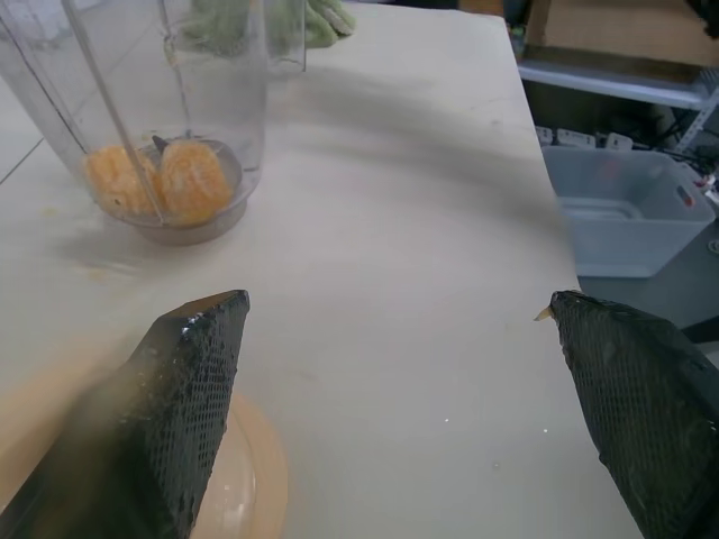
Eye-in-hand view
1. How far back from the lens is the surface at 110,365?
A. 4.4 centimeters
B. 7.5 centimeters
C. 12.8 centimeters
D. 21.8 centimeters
D
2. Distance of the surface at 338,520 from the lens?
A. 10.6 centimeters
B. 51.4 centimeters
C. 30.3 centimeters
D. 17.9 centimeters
D
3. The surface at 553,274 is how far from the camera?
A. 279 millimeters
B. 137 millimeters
A
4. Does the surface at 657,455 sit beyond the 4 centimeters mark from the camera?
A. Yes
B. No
A
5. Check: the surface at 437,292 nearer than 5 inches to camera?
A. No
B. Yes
A
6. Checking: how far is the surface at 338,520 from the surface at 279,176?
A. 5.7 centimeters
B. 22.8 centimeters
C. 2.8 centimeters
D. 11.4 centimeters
B
